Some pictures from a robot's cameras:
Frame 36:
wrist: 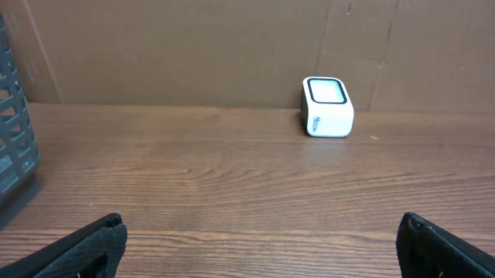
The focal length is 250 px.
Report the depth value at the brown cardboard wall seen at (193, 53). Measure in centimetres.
58.1 centimeters.
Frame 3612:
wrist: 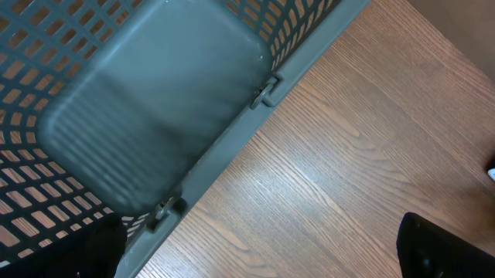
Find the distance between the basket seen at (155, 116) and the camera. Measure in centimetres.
43.0 centimeters.
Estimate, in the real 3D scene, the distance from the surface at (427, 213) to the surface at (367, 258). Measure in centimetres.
14.1 centimeters.
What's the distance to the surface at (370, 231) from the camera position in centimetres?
45.3 centimeters.
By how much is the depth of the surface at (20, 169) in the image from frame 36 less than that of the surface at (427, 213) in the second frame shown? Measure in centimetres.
16.2 centimeters.
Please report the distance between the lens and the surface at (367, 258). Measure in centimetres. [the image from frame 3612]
45.0 centimeters.
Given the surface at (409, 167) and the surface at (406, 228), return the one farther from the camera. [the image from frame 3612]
The surface at (409, 167).
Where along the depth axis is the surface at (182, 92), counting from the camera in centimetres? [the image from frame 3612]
43.6 centimeters.
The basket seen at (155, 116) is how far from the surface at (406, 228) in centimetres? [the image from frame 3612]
41.6 centimeters.
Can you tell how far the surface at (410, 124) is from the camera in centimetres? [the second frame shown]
46.9 centimeters.
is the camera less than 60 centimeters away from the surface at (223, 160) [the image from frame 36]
Yes.
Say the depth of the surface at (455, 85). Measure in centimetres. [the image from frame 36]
59.8 centimeters.
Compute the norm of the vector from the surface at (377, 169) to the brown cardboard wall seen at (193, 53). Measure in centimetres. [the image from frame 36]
45.4 centimeters.
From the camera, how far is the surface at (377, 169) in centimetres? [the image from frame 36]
41.9 centimeters.
